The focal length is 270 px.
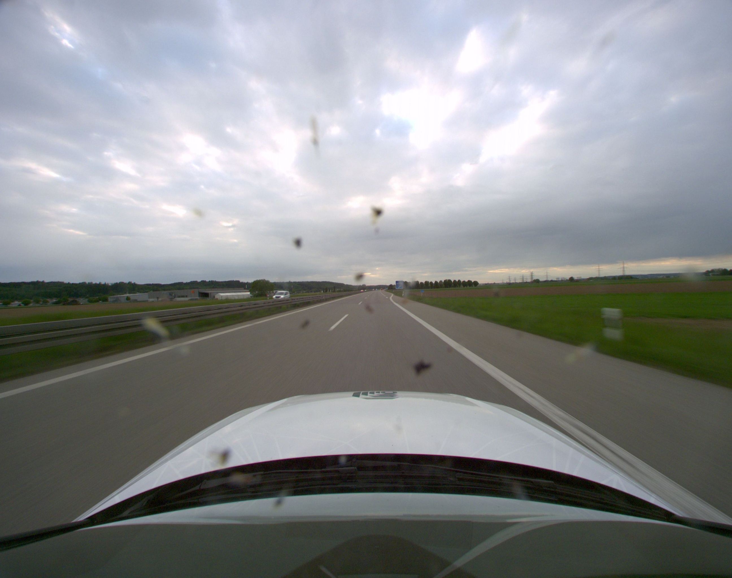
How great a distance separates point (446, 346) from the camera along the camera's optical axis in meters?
7.03

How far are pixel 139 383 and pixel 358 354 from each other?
405 cm

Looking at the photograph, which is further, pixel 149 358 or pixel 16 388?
pixel 149 358

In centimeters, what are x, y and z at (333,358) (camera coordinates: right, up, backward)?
(-85, -155, -608)

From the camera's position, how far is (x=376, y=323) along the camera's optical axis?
39.4 ft

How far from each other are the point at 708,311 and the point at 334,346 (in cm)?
2894

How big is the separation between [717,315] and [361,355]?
25.6 m

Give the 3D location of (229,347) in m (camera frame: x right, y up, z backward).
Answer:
(-3.78, -1.59, -7.31)

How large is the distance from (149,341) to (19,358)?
257cm

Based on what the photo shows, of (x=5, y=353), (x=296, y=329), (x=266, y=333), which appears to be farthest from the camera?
(x=296, y=329)

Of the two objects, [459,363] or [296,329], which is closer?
[459,363]

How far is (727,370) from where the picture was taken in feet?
14.0

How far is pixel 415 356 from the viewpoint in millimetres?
6127

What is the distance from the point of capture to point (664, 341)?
18.0ft

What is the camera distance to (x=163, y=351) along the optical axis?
6956mm

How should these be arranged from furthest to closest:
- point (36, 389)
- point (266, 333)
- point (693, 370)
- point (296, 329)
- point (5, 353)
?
point (296, 329) → point (266, 333) → point (5, 353) → point (693, 370) → point (36, 389)

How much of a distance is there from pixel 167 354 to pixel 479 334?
872 centimetres

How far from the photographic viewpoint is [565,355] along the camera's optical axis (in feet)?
19.8

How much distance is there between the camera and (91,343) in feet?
24.5

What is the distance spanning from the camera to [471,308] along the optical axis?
16.2 m

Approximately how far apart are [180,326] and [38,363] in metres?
4.77

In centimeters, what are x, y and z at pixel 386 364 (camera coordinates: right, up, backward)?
(31, -155, -558)

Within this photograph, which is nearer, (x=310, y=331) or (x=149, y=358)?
(x=149, y=358)
